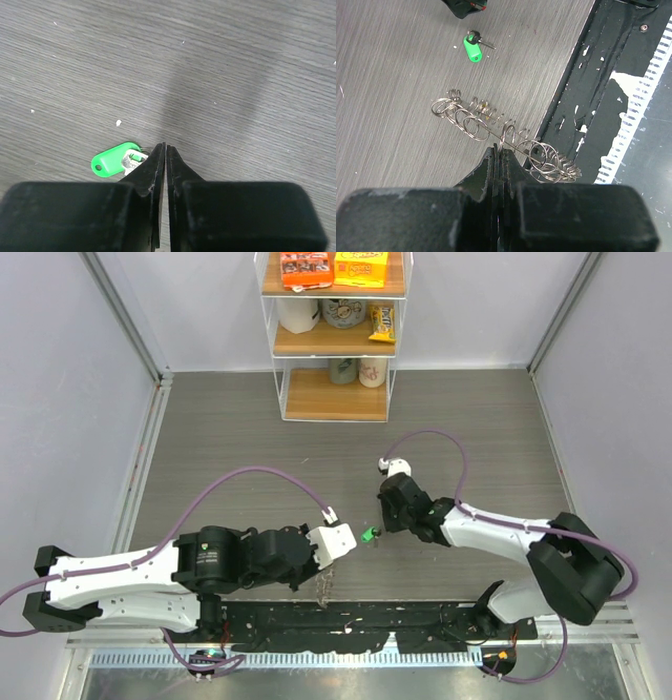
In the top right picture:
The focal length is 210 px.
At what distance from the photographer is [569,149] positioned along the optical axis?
1.094 feet

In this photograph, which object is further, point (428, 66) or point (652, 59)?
point (428, 66)

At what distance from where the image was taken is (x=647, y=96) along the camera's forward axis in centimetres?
31.4

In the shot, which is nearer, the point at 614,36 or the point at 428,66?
the point at 614,36

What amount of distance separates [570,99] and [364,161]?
0.39 m

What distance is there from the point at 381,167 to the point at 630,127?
0.44m

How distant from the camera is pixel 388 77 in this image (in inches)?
14.81

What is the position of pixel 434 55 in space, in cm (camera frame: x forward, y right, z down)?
(36.2, -12.3, -12.6)

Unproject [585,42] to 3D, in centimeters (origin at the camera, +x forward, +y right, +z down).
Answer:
(32.6, 12.8, -13.5)

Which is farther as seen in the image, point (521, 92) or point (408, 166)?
point (408, 166)

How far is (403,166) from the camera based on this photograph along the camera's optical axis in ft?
1.24

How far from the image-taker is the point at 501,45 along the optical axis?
1.133 feet

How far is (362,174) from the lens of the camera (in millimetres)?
391

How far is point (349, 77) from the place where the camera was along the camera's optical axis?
38.8 cm

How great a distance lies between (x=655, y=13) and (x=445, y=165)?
16.34 inches

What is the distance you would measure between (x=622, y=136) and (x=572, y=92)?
0.341 feet

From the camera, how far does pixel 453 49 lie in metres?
0.36

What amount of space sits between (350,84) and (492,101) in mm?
278

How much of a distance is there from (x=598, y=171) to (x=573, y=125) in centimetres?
8.4

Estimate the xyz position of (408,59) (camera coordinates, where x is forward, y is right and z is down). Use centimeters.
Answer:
(37.0, -17.4, -12.2)

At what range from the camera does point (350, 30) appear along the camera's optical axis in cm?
38.4
